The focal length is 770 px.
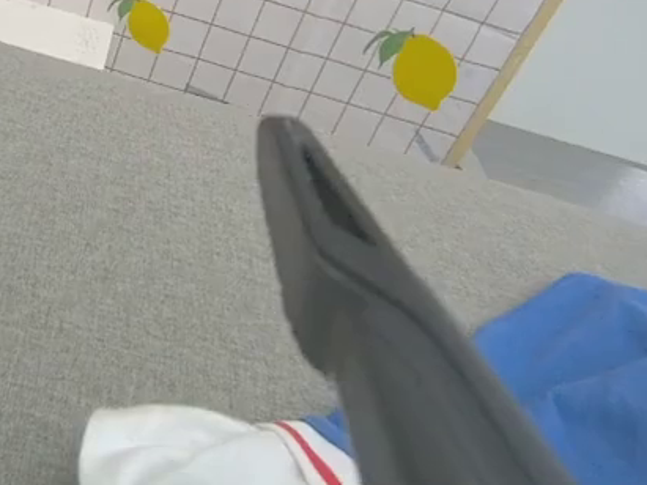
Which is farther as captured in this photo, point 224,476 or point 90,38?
point 90,38

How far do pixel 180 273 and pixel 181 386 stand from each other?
53 mm

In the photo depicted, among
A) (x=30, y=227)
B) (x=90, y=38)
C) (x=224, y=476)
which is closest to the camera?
(x=224, y=476)

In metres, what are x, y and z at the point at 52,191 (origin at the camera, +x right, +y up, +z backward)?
(-0.108, 0.018, -0.304)

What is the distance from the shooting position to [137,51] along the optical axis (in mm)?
920

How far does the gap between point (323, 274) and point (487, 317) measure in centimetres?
29.2

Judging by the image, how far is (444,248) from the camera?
1.316 ft

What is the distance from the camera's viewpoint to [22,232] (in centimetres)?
27.9

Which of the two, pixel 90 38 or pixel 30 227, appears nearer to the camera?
pixel 30 227

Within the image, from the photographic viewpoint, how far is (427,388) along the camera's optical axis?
2.95 inches

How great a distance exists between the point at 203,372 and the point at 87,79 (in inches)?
7.76

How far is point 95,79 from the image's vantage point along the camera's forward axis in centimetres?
40.0

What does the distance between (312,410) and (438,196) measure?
193 mm

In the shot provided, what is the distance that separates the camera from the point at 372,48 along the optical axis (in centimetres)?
95.9

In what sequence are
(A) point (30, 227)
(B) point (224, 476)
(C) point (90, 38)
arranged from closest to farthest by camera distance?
(B) point (224, 476)
(A) point (30, 227)
(C) point (90, 38)

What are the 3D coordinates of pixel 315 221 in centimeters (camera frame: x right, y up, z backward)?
(-0.1, 0.2, -8.9)

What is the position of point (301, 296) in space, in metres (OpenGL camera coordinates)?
(-0.003, -0.006, -0.090)

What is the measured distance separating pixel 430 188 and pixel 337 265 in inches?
14.79

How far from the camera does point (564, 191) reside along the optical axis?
4.536ft

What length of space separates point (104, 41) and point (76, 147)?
57.5 cm

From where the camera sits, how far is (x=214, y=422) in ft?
0.730

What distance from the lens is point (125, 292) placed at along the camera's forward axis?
0.283m
